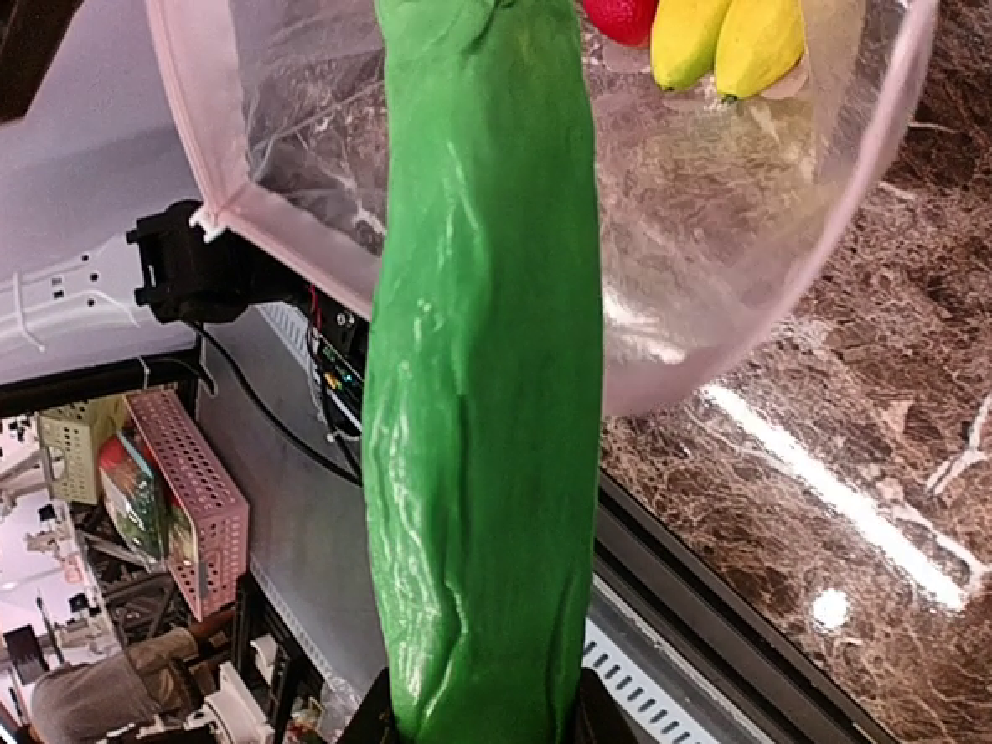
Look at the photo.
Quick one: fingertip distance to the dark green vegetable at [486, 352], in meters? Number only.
0.064
